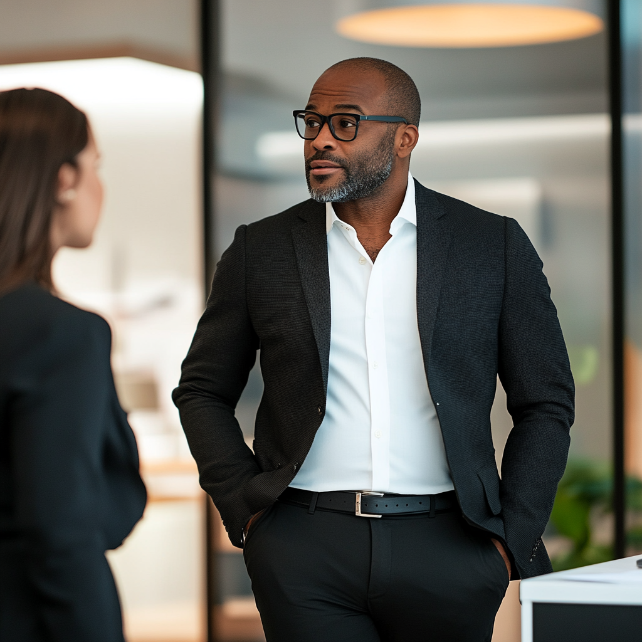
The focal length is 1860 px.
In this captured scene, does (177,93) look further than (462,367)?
Yes

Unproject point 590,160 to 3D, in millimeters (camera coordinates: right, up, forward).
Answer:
(1030, 615, 7113)

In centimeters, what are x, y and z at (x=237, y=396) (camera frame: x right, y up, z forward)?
(-21, -20, 481)

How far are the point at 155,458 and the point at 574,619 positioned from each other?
4.65 m

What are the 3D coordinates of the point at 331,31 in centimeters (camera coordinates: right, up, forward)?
(4, 116, 744)

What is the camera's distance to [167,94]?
25.3 feet

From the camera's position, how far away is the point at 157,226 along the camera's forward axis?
7766 mm

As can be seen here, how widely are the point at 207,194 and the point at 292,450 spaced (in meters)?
3.52

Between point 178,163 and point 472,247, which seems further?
point 178,163

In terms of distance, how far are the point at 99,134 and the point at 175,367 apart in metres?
1.08

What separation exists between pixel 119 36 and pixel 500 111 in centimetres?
174

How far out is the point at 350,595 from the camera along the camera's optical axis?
4.09m

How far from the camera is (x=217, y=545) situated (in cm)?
764

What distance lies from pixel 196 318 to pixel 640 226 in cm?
187

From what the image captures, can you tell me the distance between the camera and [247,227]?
4.82 m

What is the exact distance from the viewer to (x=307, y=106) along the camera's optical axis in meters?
4.51

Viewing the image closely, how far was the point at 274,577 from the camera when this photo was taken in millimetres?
4164

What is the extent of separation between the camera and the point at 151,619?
25.5 ft

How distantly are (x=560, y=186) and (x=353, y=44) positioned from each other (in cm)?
102

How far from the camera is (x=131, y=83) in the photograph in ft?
25.6

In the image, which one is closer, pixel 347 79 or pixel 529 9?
pixel 347 79
